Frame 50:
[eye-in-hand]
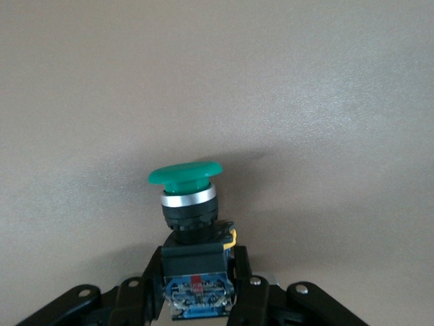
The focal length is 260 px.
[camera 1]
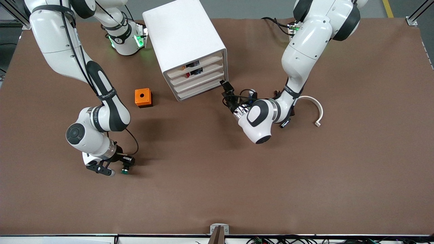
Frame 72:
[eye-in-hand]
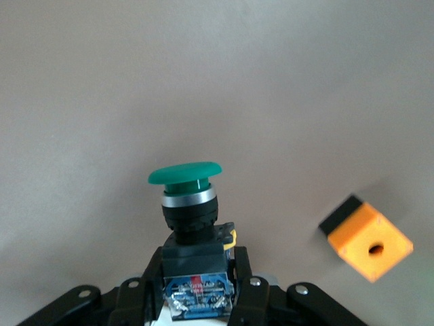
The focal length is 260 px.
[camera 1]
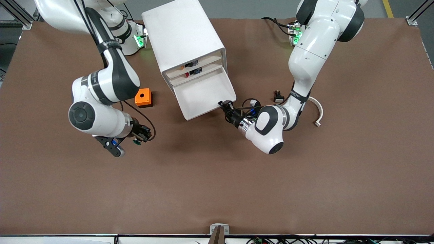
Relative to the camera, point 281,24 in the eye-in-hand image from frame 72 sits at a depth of 30 cm.
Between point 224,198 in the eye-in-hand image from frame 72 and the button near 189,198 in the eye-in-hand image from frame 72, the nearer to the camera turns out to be the button near 189,198 in the eye-in-hand image from frame 72.
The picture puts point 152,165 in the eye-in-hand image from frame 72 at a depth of 35 cm.
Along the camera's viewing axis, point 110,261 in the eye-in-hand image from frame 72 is 39 cm out.
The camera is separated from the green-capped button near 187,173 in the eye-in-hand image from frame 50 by 13 cm.
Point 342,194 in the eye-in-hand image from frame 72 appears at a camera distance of 38 cm.
